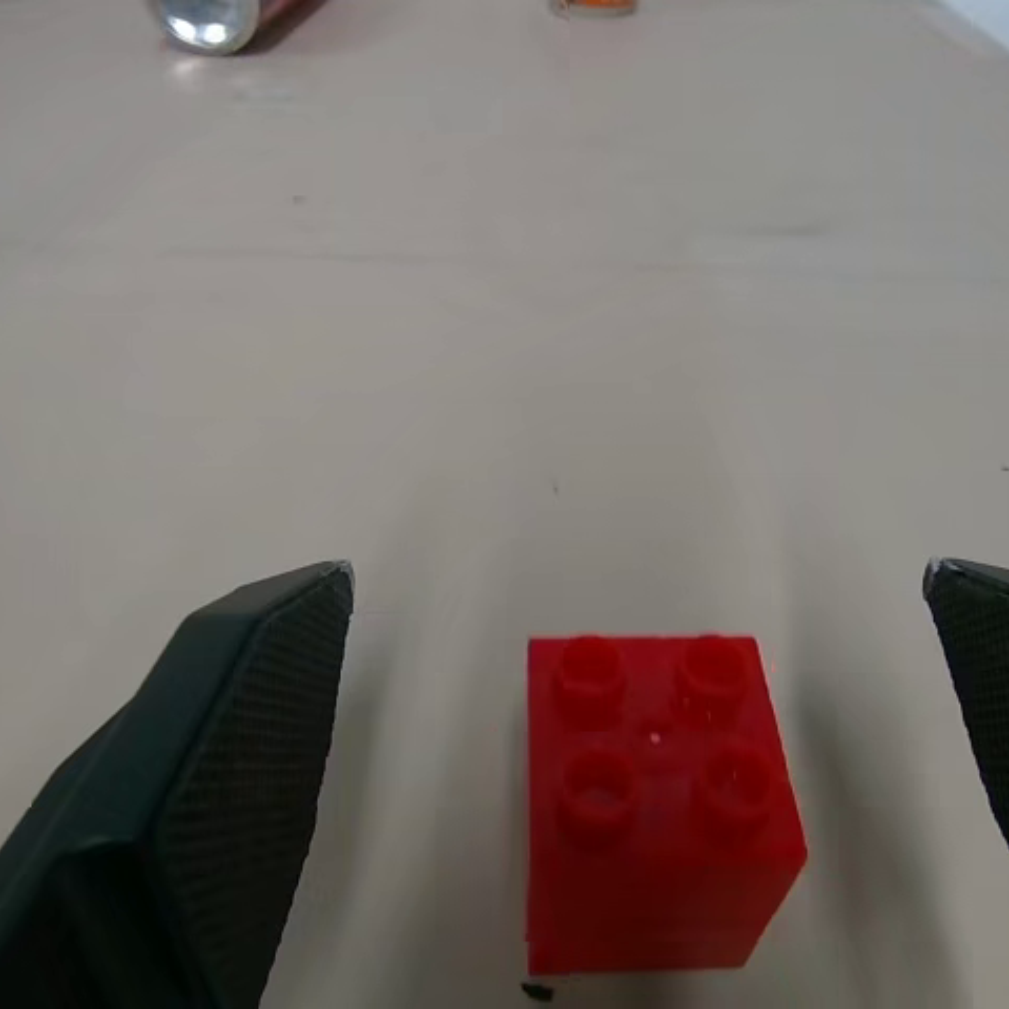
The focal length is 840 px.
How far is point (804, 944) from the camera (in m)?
0.106
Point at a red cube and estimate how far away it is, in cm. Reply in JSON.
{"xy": [659, 799], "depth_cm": 8.6}
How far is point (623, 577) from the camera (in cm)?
15.0
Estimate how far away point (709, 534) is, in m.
0.158
